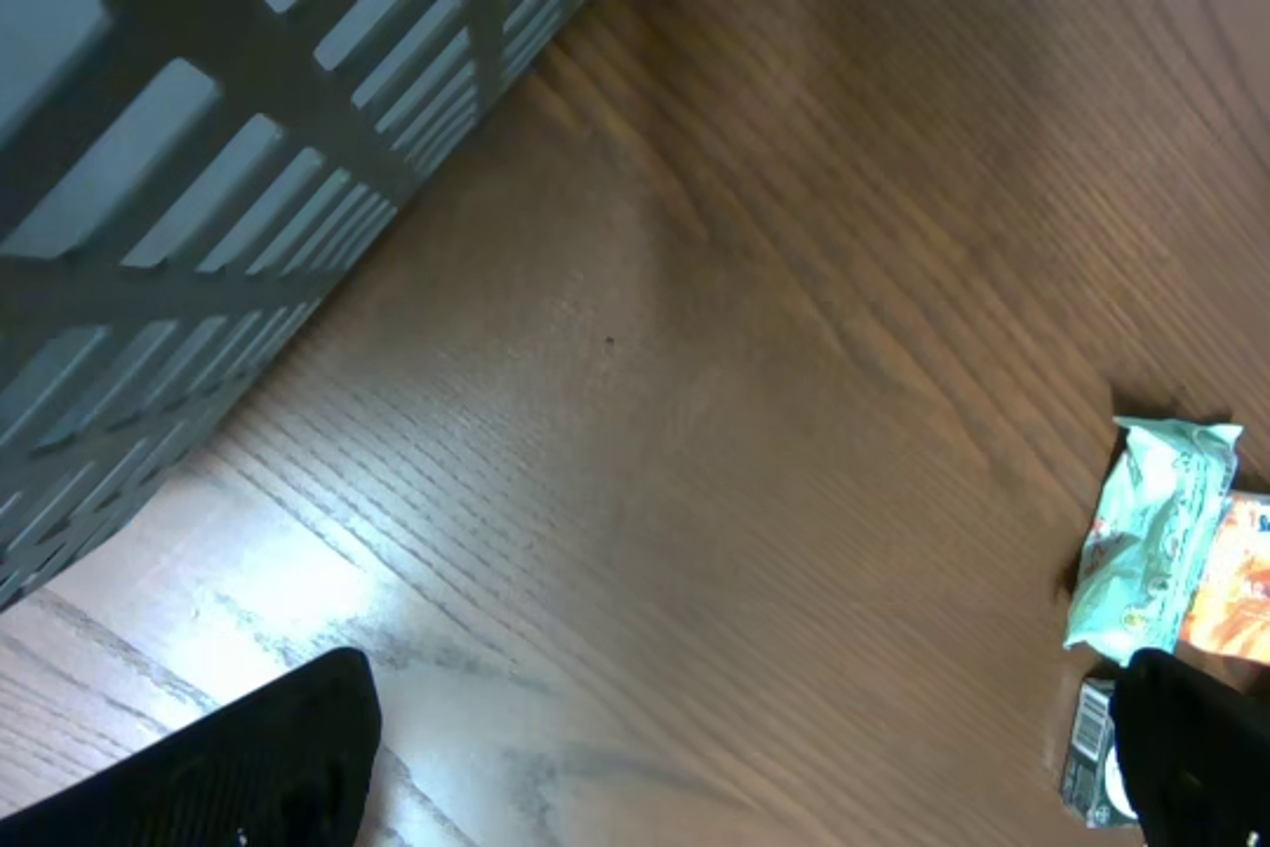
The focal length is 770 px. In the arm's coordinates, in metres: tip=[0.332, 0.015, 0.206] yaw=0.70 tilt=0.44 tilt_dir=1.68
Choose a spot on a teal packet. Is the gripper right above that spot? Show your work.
Teal packet: at (1160, 509)
Spot straight below the gripper: (597, 458)
Error right in the image ≈ 0.239 m
Error up in the image ≈ -0.024 m
Image right, in the arm's axes = (cos(yaw), sin(yaw)) = (cos(0.70), sin(0.70)) = (0.765, 0.644)
Image up, in the arm's axes = (-sin(yaw), cos(yaw)) = (-0.644, 0.765)
Move = error right × image right + error up × image up = 0.239 × (0.765, 0.644) + (-0.024) × (-0.644, 0.765) = (0.198, 0.136) m
New position = tip + move = (0.332, 0.015) + (0.198, 0.136) = (0.530, 0.151) m
Length of the move = √(0.198² + 0.136²) = 0.240 m
Lined up (within 0.02 m)? 0.240 ≥ 0.02, so no
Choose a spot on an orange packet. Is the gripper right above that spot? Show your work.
Orange packet: at (1268, 539)
Spot straight below the gripper: (597, 458)
Error right in the image ≈ 0.301 m
Error up in the image ≈ -0.040 m
Image right, in the arm's axes = (cos(yaw), sin(yaw)) = (cos(0.70), sin(0.70)) = (0.765, 0.644)
Image up, in the arm's axes = (-sin(yaw), cos(yaw)) = (-0.644, 0.765)
Move = error right × image right + error up × image up = 0.301 × (0.765, 0.644) + (-0.040) × (-0.644, 0.765) = (0.256, 0.163) m
New position = tip + move = (0.332, 0.015) + (0.256, 0.163) = (0.588, 0.178) m
Length of the move = √(0.256² + 0.163²) = 0.303 m
Lined up (within 0.02 m)? 0.303 ≥ 0.02, so no
